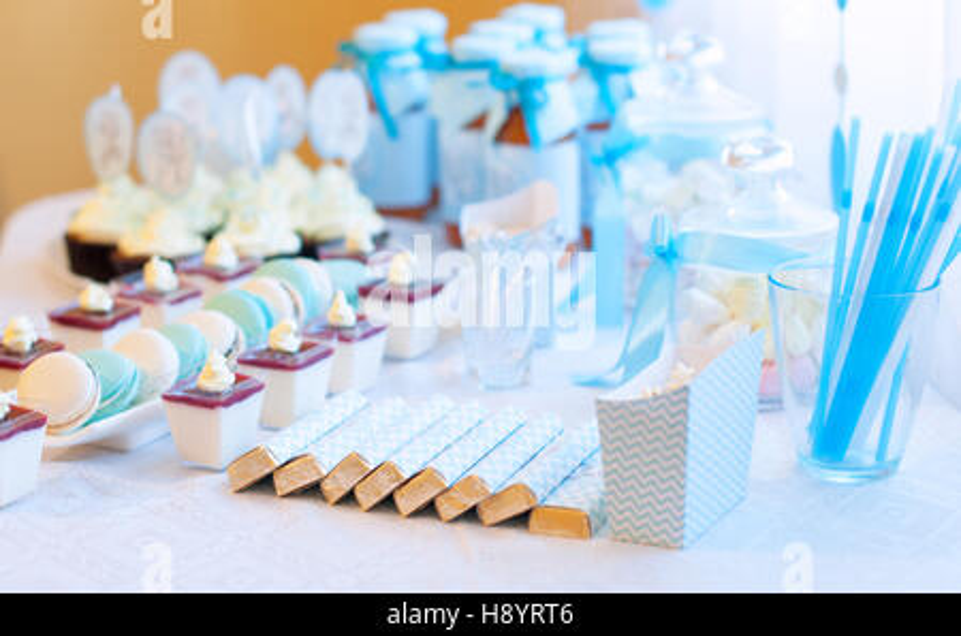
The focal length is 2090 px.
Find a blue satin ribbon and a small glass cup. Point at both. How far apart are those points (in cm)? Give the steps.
Blue satin ribbon: at (667, 289), depth ≈ 130.0 cm
Small glass cup: at (851, 372), depth ≈ 118.9 cm
Gap in the image plane ≈ 10.6 cm
Depth gap = 130.0 - 118.9 = 11.1 cm
Total distance = sqrt(gap in the image plane^2 + depth gap^2) = sqrt(10.6^2 + 11.1^2) = 15.3 cm
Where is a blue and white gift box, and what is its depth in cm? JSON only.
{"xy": [680, 451], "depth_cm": 111.4}
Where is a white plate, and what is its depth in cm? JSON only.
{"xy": [120, 430], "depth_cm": 126.7}
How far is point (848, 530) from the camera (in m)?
1.146
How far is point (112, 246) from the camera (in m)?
1.629
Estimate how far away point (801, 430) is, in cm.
122.6
